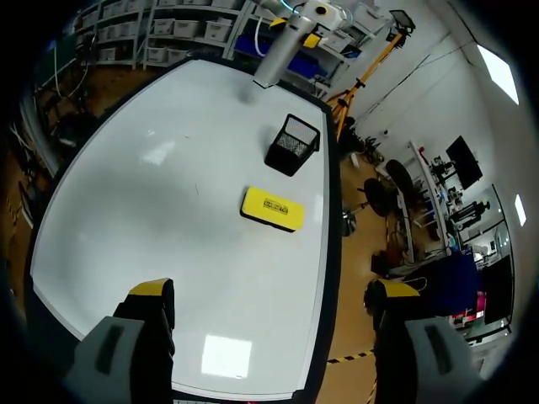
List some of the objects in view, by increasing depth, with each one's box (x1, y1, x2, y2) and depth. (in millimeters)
1. white desk: [30, 61, 329, 401]; 253 mm
2. yellow whiteboard eraser: [240, 187, 304, 232]; 294 mm
3. black mesh pen holder: [264, 114, 320, 177]; 300 mm

